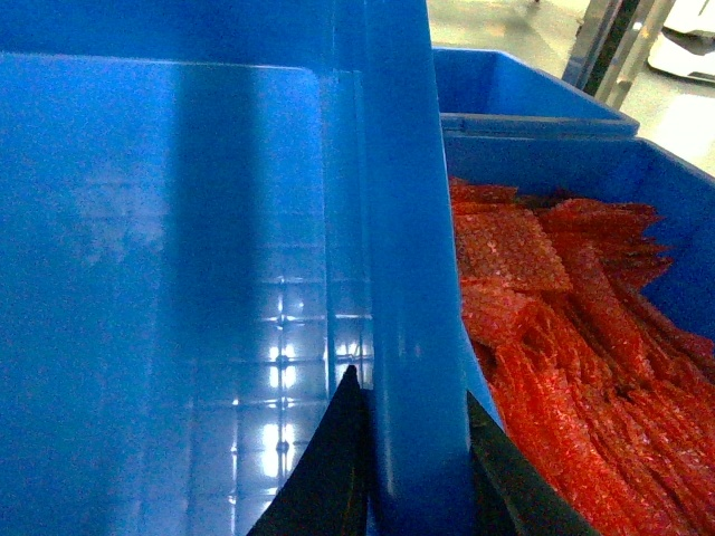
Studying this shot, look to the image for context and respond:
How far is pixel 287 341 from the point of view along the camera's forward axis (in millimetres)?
236

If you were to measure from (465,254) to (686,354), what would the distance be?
22.0cm

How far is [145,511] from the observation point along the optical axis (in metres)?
0.199

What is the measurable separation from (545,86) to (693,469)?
0.658 m

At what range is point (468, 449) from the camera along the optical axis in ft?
0.237

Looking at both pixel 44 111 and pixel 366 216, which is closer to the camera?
pixel 366 216

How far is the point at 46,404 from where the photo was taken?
210 millimetres

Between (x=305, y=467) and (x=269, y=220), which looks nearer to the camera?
(x=305, y=467)

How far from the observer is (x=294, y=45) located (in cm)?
27.9

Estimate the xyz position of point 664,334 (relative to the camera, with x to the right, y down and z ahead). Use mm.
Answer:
(288, 56, 432)

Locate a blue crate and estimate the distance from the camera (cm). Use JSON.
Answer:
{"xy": [626, 169], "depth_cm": 57.9}

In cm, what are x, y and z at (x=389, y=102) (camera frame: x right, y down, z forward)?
(0.4, -3.5, 9.0)

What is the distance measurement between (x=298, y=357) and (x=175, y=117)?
0.166 m

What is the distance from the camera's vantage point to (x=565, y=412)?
0.295 meters

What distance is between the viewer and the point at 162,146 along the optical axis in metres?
0.264

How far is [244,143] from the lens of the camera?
271 mm

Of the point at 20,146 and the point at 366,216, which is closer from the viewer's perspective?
the point at 366,216

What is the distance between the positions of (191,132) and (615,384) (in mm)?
379
